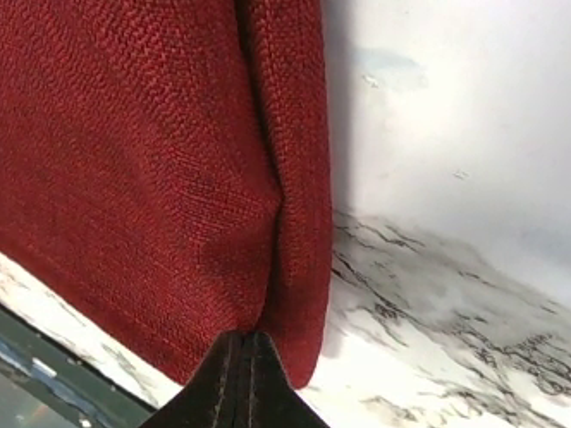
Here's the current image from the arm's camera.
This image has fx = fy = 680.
<question>How far from the camera would you say the point at [45, 418] is? Report lengths in millimetres.</question>
<answer>481 mm</answer>
<question>How far from the camera would you say the point at [7, 409] is? Report lengths in millimetres.</question>
<answer>550 mm</answer>
<question>How far from the camera would you say the point at [265, 418] is? Report lengths in millimetres.</question>
<answer>92 mm</answer>
<question>How far from the camera would you say the point at [552, 286] is? Report lengths in millimetres.</question>
<answer>118 mm</answer>
<question>How far from the camera would you say the point at [202, 411] is? Report lengths in millimetres.</question>
<answer>96 mm</answer>
<question>How far from the camera would you say the point at [86, 160] is? Report lengths in millimetres.</question>
<answer>158 mm</answer>
<question>distance the point at [265, 418] and the point at [45, 418]
Report lengths in millimetres.</question>
<answer>443 mm</answer>
<question>Give the depth of the point at [561, 370] relative to the camera. Report lengths in millimetres.</question>
<answer>132 mm</answer>
